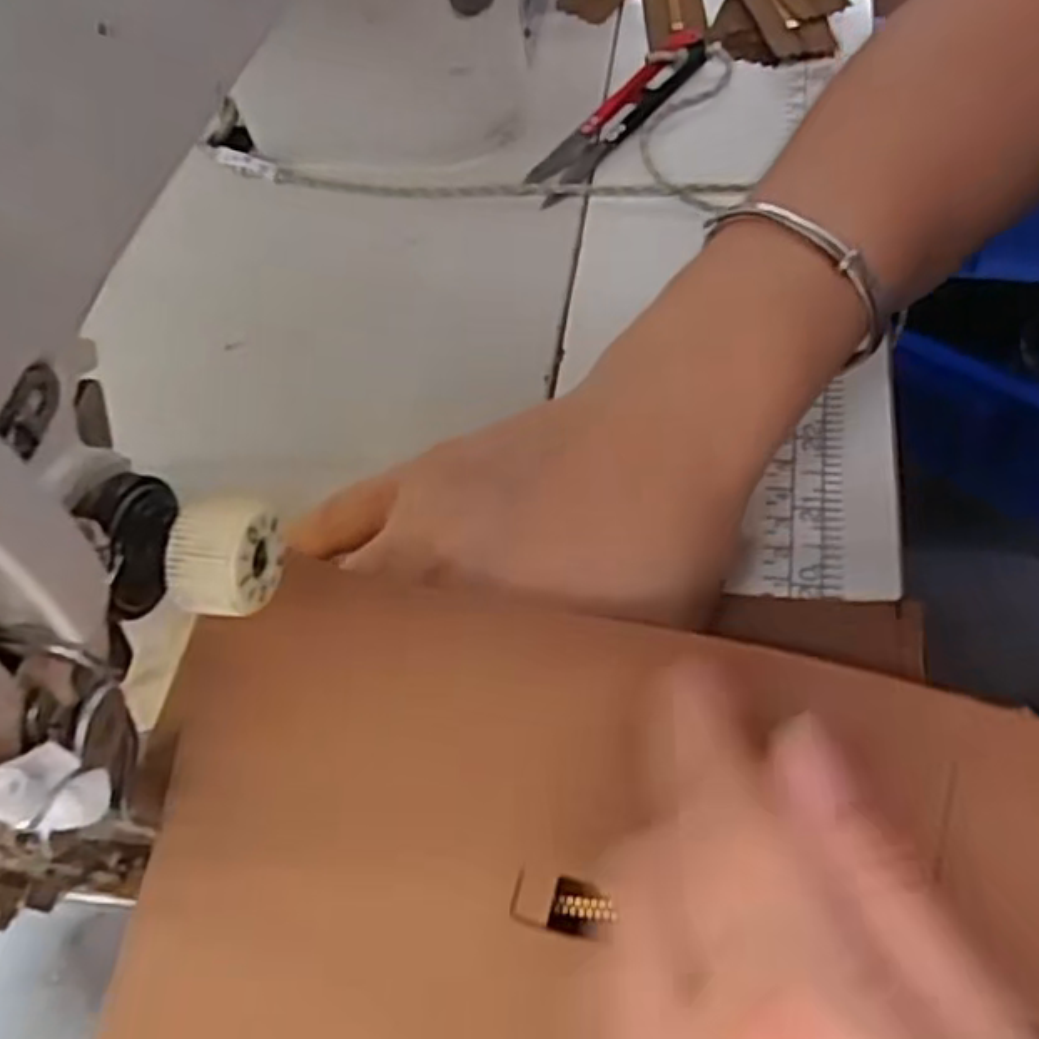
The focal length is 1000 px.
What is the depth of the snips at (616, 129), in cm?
40.7
